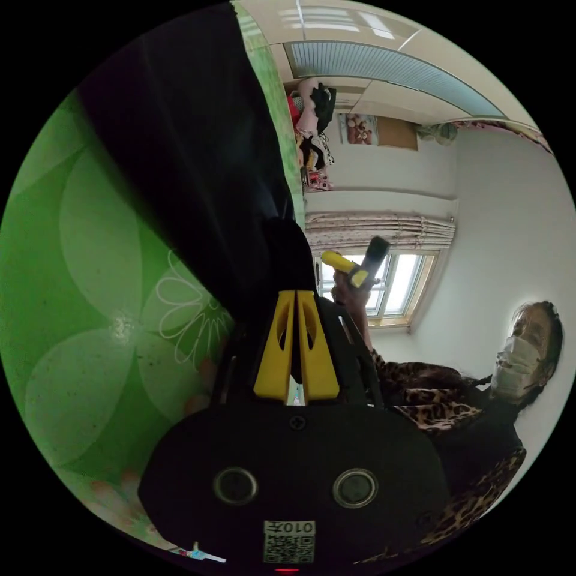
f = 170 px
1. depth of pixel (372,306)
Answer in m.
Close to 3.652 metres.
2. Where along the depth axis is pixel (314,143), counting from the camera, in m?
I'd say 1.342 metres.
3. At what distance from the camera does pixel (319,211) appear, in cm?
221.4 centimetres, roughly.
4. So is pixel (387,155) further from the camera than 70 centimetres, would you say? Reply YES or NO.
YES
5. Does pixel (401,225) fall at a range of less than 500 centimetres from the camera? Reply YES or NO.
YES
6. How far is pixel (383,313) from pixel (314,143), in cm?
Around 364.1 centimetres.
